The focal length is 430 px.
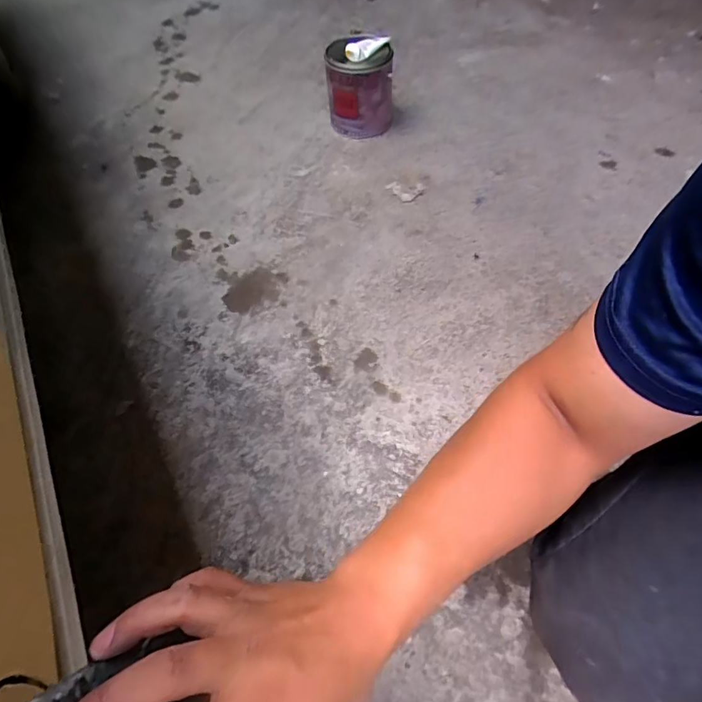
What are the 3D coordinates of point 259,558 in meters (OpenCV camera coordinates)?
(-0.126, 0.285, 0.592)

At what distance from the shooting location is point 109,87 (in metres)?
1.241

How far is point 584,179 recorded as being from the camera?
0.991 m

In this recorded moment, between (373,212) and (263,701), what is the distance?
0.858m

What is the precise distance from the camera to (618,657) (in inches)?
10.99

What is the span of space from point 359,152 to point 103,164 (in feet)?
2.064

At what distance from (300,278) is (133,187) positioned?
0.531m

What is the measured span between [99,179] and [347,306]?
0.731 meters

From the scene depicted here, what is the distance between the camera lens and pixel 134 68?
1246mm

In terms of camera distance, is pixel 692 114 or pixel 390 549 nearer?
pixel 390 549

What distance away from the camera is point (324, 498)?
628 mm

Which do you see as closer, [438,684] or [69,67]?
[438,684]

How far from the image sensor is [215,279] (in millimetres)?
846

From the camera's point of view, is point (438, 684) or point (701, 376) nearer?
point (701, 376)

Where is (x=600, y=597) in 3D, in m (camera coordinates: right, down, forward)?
(0.174, 0.171, 0.299)

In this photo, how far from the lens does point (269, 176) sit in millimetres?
1011

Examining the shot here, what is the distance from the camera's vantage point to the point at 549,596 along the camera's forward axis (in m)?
0.326

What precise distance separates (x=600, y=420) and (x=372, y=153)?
2.941 ft

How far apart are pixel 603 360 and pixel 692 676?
204 mm

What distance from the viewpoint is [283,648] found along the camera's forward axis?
0.220m

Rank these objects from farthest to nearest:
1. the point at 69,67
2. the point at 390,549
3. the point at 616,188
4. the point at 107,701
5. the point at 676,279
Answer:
the point at 69,67
the point at 616,188
the point at 390,549
the point at 676,279
the point at 107,701

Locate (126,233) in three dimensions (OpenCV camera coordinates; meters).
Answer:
(-0.486, -0.256, 0.932)

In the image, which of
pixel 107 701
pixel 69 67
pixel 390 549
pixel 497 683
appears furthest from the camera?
pixel 69 67
